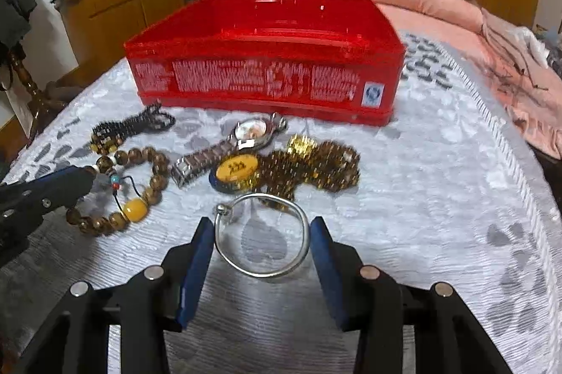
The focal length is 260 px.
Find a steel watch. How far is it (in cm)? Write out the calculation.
Position in the image: (252, 133)
Endpoints: (170, 174), (284, 118)
Size in the image = sqrt((284 - 170)^2 + (174 - 118)^2) = 127 px
Real size ≈ 9.5 cm
Distance = focal length * real size / size in the image = 260 * 9.5 / 127 = 19.4 cm
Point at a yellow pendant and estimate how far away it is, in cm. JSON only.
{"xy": [135, 209], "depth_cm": 14.8}
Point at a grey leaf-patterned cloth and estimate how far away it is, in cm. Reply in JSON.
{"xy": [452, 201], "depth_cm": 14.0}
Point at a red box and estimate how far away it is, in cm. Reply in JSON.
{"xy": [325, 56], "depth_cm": 16.7}
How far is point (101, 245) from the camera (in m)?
0.136
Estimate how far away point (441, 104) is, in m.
0.215
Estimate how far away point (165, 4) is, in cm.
145.8
